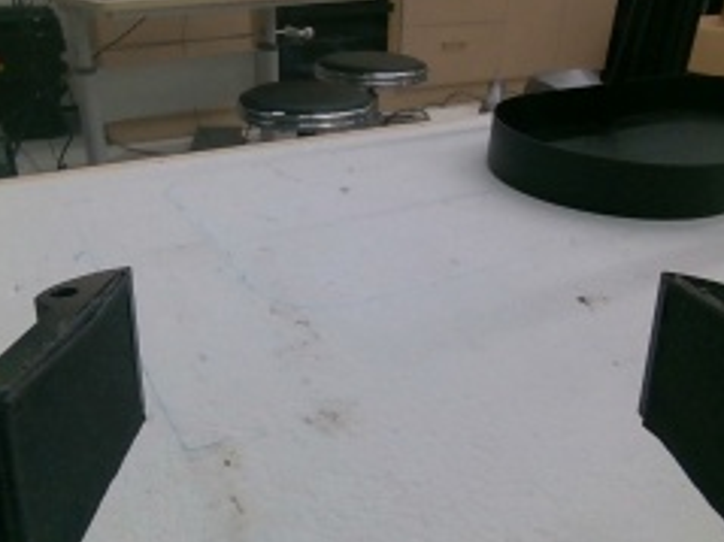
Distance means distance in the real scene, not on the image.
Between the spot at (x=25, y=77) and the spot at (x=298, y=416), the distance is 2590 mm.
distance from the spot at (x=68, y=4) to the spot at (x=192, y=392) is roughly 1384 mm
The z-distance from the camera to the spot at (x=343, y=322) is 252 mm.
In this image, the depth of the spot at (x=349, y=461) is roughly 187 mm.
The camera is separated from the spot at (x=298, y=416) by 204 mm.
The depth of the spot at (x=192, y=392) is 212 mm.
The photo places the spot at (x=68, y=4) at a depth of 1332 mm.
